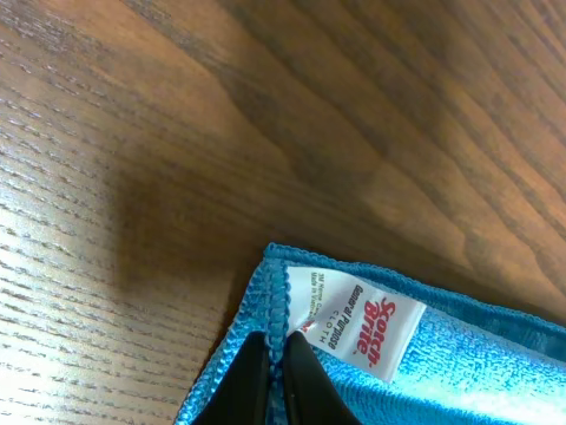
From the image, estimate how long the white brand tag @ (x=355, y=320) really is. 0.037 m
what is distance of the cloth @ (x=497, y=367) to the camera 0.146 m
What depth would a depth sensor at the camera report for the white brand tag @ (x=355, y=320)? 0.116 m
